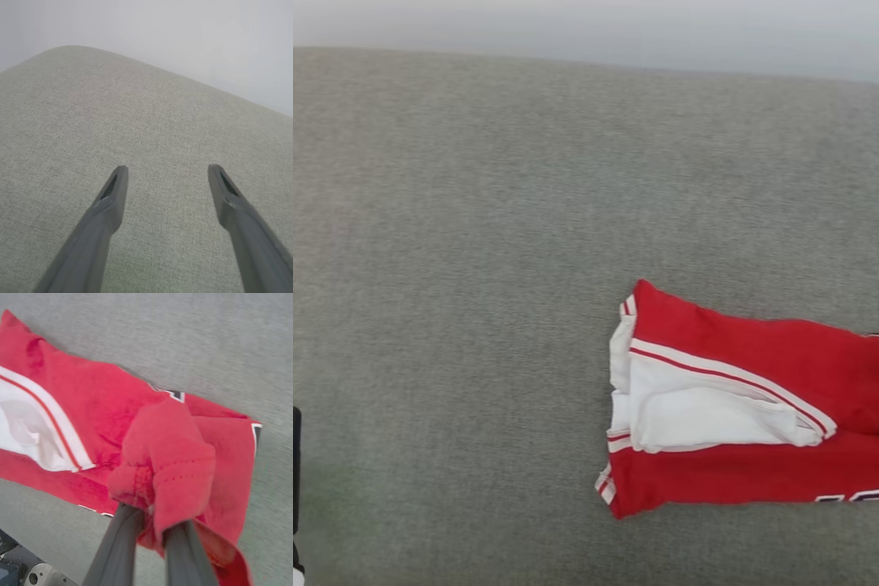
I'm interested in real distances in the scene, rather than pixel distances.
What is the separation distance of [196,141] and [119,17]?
1.445ft

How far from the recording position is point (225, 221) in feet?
0.252

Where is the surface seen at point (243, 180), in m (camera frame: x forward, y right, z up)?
(0.228, 0.116, -0.041)

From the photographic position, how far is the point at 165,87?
0.347 metres

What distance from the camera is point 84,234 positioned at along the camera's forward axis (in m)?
0.069

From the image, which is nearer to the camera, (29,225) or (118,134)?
(29,225)

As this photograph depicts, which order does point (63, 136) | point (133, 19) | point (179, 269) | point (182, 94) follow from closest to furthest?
point (179, 269)
point (63, 136)
point (182, 94)
point (133, 19)

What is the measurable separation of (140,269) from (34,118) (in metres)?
0.207

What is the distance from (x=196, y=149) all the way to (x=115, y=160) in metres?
0.100

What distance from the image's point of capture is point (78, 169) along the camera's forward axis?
212 mm

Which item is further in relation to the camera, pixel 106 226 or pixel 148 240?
pixel 148 240

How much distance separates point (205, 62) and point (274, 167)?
0.402 m

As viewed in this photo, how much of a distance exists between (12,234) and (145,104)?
0.214 m

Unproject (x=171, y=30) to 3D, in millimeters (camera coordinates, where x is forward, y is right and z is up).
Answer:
(510, 67, 307)

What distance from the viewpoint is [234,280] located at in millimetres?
167

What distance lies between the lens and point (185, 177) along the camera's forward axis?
22.0 centimetres

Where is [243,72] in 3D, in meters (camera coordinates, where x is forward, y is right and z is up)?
(0.543, 0.280, 0.214)

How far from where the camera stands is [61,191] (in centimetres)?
19.6

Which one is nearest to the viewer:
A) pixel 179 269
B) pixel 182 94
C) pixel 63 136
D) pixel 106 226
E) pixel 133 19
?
pixel 106 226

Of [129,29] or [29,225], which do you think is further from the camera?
[129,29]

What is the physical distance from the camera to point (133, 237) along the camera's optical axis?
0.180 metres

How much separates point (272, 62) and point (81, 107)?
1.733 ft

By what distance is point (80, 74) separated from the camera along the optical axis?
1.114 ft
